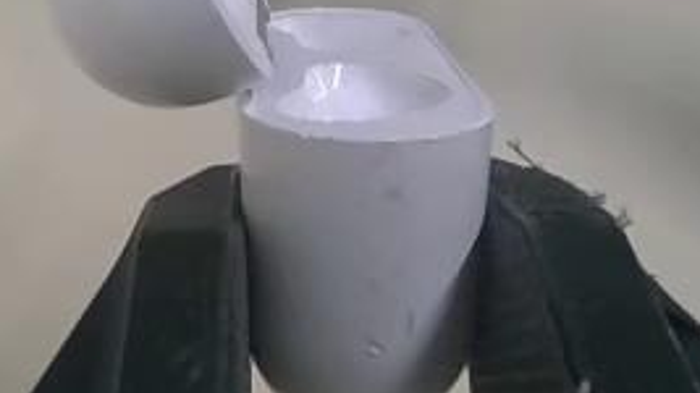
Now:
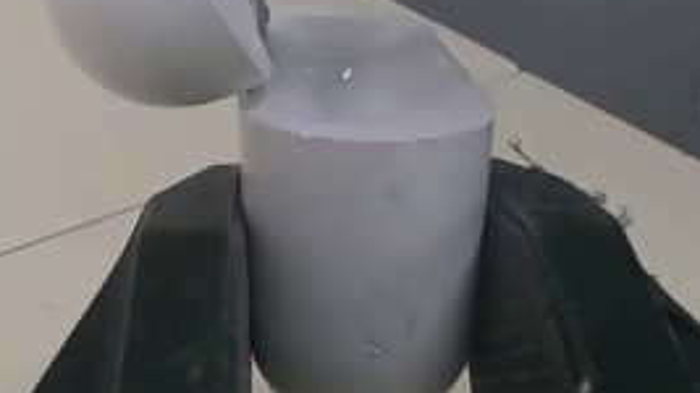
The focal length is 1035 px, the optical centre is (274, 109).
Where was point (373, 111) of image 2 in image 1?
moved
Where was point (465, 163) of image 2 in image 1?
moved
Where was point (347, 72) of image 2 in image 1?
moved
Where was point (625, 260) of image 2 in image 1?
on the gripper
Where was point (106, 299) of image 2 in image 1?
on the gripper
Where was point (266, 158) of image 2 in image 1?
moved
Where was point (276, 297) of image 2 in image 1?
on the gripper
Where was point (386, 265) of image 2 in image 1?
moved
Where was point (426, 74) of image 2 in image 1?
moved
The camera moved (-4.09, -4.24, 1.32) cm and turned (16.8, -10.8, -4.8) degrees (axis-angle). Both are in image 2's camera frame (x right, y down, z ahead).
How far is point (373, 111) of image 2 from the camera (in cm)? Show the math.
In image 1: it moved, so can't triangulate
Estimated depth ≈ 8.0 cm
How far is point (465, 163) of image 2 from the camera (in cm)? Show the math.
In image 1: it moved, so can't triangulate
Estimated depth ≈ 7.9 cm
